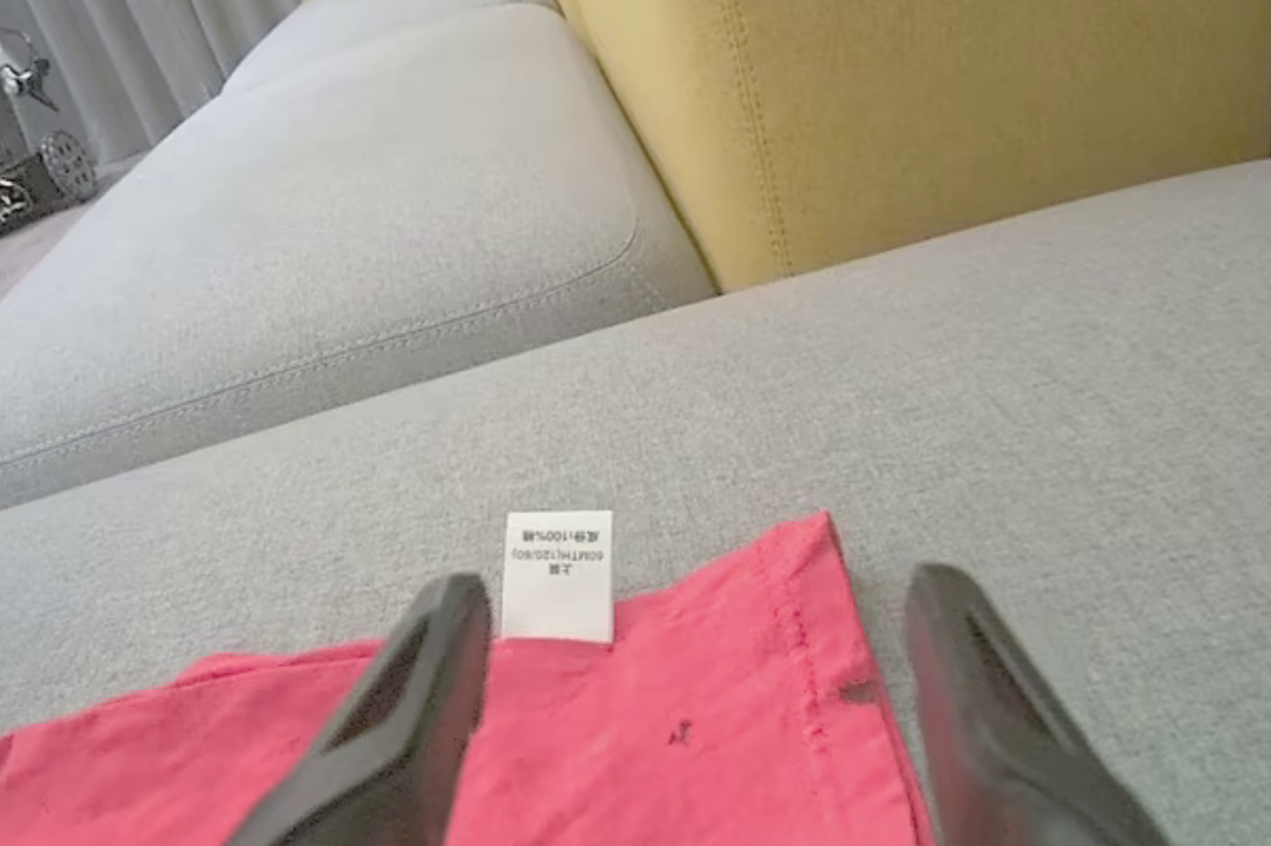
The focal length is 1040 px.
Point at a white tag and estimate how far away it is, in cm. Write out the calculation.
Location: (556, 539)
Edge pixels: (557, 513), (557, 638)
Apparent size = 638 - 513 = 125 px
Real size ≈ 3.0 cm
Depth = focal length × real size / apparent size = 1040 × 3.0 / 125 = 25.0 cm
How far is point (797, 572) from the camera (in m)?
0.23
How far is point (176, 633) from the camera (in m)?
0.30
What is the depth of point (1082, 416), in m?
0.28
